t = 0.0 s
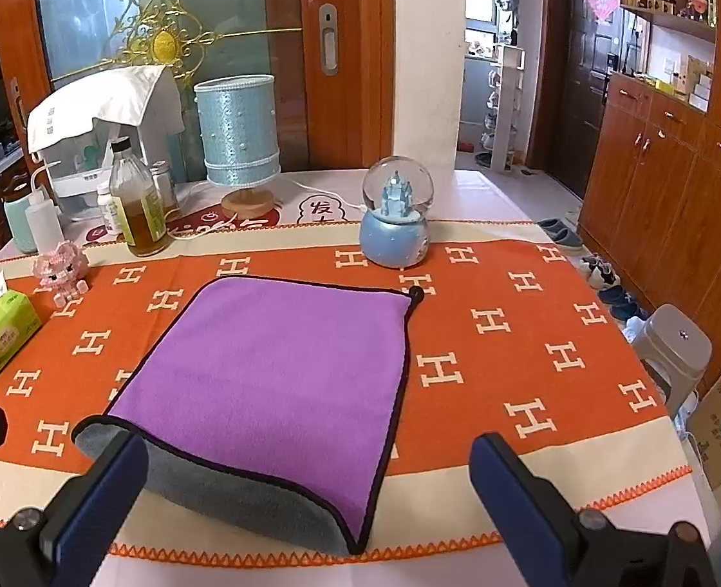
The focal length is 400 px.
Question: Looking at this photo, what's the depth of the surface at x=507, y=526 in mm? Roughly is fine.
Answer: about 91 millimetres

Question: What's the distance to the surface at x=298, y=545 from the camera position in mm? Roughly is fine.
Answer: about 266 millimetres

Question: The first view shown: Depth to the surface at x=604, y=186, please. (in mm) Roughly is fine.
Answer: about 1869 millimetres

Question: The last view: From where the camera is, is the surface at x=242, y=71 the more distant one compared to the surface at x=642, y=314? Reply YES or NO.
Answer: NO

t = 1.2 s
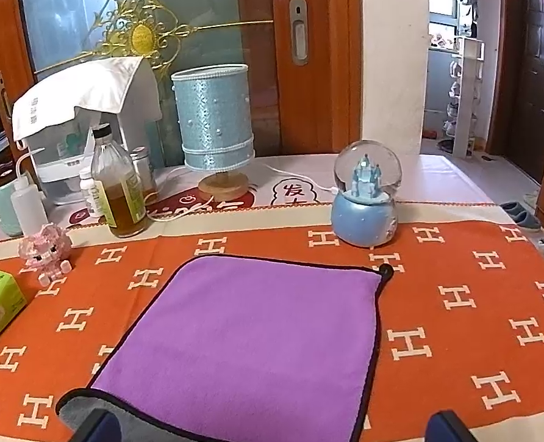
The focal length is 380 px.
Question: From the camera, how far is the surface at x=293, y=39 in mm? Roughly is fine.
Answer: about 787 millimetres

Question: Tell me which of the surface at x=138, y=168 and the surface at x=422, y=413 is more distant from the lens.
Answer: the surface at x=138, y=168

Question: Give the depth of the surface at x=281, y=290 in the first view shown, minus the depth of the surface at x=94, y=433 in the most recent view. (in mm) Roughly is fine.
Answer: 422 millimetres

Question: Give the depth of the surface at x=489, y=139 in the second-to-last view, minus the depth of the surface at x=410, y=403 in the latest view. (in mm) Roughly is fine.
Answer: 2665 millimetres

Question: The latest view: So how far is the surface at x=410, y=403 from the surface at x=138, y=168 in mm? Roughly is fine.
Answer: about 612 millimetres

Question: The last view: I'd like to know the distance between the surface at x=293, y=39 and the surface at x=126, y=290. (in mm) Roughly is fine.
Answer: about 640 millimetres

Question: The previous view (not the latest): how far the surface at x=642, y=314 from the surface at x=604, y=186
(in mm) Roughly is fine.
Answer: about 752 millimetres

